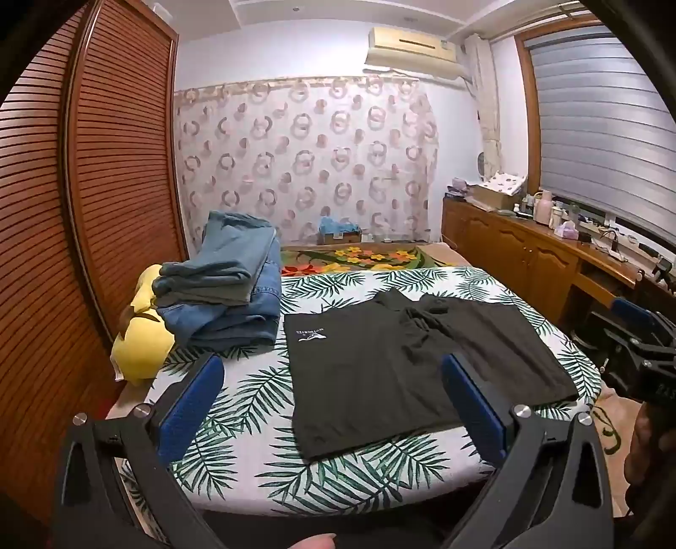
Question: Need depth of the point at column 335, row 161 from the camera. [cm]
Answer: About 191 cm

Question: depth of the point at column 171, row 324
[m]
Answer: About 0.29 m

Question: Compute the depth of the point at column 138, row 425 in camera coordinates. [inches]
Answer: About 2 in

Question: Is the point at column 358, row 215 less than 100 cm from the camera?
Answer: No

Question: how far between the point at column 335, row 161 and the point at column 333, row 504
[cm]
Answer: About 210 cm

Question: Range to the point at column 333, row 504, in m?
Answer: About 0.16 m

